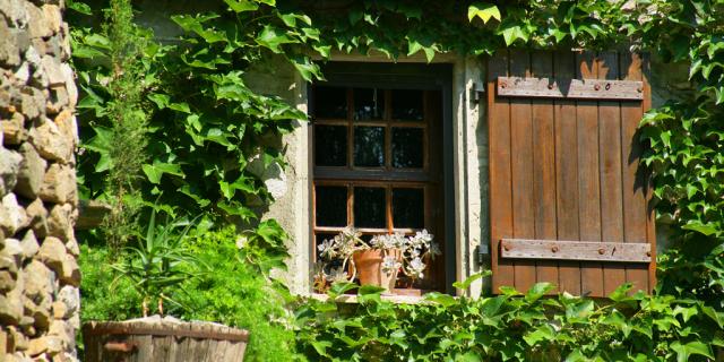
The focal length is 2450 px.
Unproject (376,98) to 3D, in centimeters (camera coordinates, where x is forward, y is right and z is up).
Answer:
(1337, 8, 45)

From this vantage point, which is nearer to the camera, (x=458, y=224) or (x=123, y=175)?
(x=123, y=175)

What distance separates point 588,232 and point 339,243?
1.28 m

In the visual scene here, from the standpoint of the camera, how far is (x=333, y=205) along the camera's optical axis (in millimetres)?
13085

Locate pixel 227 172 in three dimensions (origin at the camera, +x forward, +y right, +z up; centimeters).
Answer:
(1236, -68, 4)

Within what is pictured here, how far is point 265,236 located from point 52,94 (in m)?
3.70

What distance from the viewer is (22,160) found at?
7.73 metres

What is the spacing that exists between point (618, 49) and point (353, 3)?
1.50 meters

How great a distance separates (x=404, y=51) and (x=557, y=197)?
3.64 ft

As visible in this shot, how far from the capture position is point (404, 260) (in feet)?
42.4

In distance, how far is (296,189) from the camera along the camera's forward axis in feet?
41.1

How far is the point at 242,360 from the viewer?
33.2ft

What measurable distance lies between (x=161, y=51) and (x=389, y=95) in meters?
1.54

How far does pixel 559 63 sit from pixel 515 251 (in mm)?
1150

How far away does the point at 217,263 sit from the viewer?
1146 cm

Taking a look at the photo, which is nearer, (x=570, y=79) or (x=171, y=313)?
(x=171, y=313)

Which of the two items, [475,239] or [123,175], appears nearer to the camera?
[123,175]

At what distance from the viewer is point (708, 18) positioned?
42.7 ft

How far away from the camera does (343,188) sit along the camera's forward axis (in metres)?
13.1

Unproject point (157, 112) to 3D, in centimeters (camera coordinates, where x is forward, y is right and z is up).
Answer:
(1221, -102, 34)

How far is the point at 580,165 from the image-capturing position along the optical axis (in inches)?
500
